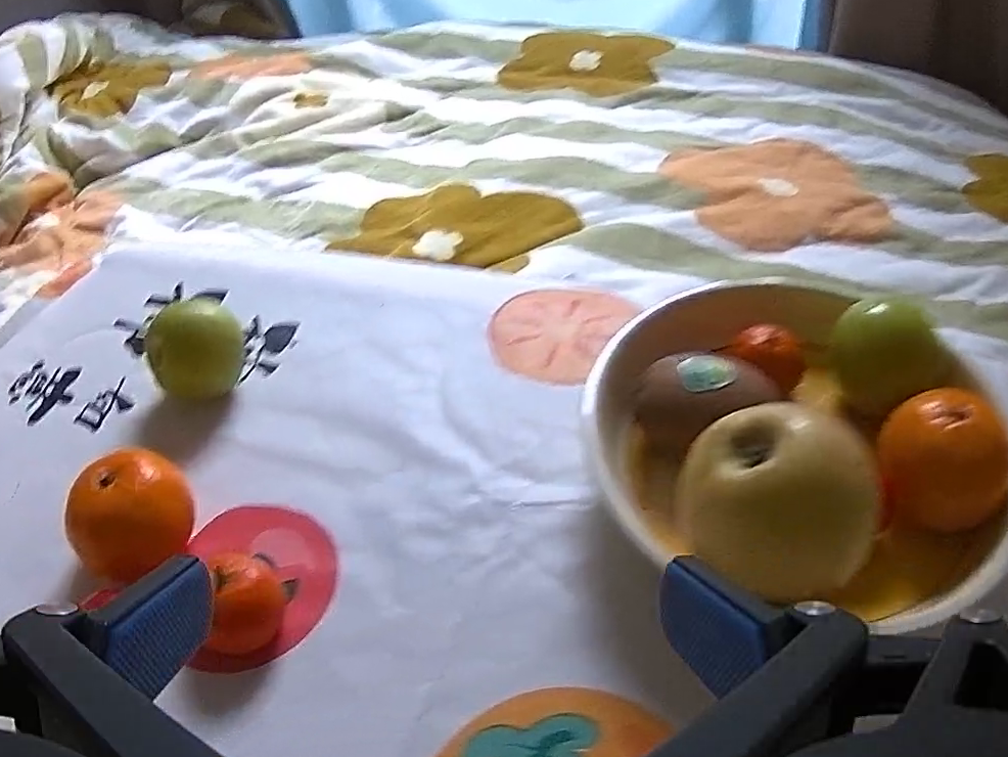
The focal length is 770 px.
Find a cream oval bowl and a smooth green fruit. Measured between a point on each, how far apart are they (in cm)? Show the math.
Cream oval bowl: pixel (695, 320), depth ~ 34.5 cm
Smooth green fruit: pixel (195, 340), depth ~ 35.9 cm
Gap across the image ~ 23.9 cm
Depth gap = 35.9 - 34.5 = 1.4 cm
Distance = sqrt(gap across the image**2 + depth gap**2) = sqrt(23.9**2 + 1.4**2) = 23.9 cm
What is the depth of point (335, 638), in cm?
27.4
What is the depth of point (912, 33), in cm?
109.2
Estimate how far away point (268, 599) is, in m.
0.265
